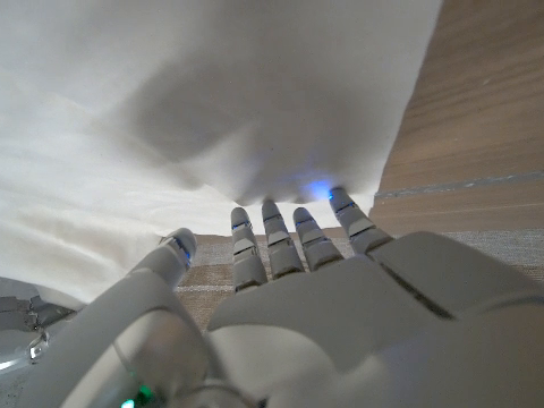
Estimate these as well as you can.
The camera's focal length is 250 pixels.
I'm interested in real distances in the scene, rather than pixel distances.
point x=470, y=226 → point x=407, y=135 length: 32.4 cm
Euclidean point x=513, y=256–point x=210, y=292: 56.0 cm
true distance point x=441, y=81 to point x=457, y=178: 11.8 cm
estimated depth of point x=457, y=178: 18.8 cm
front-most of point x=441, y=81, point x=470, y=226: Point x=441, y=81
